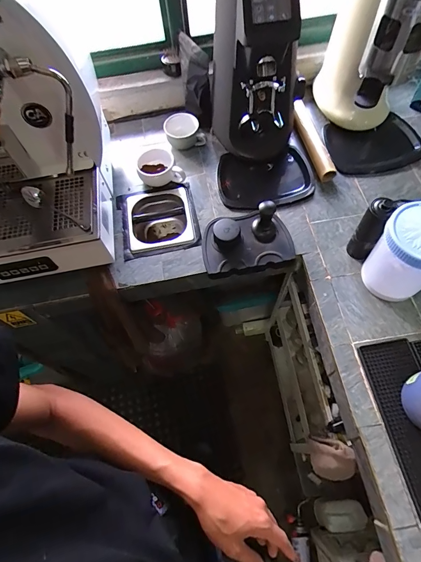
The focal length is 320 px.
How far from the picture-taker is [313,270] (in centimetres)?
71.6

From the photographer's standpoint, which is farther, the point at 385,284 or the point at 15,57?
the point at 385,284

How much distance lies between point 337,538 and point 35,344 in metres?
1.152

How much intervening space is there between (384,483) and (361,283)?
0.372m

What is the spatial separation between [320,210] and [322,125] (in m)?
0.307

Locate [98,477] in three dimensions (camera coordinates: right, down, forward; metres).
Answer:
(-0.129, 0.225, 0.372)

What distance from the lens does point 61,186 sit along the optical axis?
668 millimetres

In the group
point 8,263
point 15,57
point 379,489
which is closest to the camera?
point 15,57

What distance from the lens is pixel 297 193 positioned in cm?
81.4

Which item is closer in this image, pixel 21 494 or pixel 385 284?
pixel 21 494

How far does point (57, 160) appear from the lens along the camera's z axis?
661 mm

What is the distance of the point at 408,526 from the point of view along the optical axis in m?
0.509

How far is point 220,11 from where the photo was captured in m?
0.713

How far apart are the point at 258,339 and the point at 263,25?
1222mm

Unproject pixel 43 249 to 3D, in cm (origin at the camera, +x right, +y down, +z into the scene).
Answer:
(-31.0, -5.9, 60.0)

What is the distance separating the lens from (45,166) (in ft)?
2.219

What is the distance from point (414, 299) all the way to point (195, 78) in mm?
731

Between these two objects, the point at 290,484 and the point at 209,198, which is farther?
the point at 290,484

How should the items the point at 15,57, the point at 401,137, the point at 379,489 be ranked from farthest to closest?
the point at 401,137 → the point at 379,489 → the point at 15,57

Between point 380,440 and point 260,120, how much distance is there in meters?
0.703

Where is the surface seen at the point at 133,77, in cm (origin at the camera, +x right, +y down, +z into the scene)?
(-22.2, -58.8, 93.7)

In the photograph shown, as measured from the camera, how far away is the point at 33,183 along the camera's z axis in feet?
2.162

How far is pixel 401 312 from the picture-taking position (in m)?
0.662
